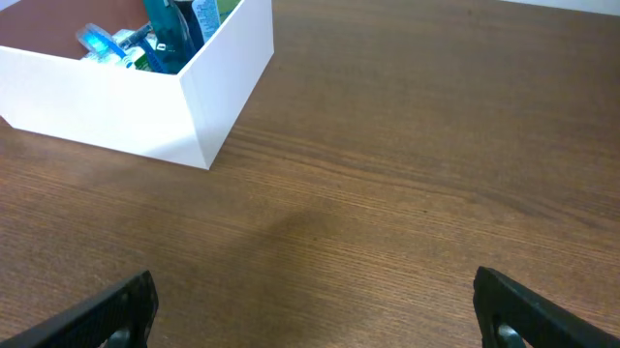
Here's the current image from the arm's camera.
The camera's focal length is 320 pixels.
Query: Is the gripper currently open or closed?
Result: The gripper is open.
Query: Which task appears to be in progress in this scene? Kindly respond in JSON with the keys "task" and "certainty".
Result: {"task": "possibly moving items into or out of a box on a table", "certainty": "low"}
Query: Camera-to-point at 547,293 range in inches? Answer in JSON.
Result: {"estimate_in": 8.3}
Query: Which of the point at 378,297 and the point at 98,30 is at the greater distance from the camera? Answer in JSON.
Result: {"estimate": "point at 98,30"}
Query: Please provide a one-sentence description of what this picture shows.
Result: Two dark gripper fingers extend over a brown wood-grain surface, with a white-sided box holding assorted blue, teal and clear items at the upper left.
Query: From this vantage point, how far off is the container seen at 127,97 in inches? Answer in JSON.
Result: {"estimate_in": 8.4}
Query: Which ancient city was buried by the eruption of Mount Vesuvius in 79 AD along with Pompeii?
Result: Herculaneum was buried along with Pompeii.
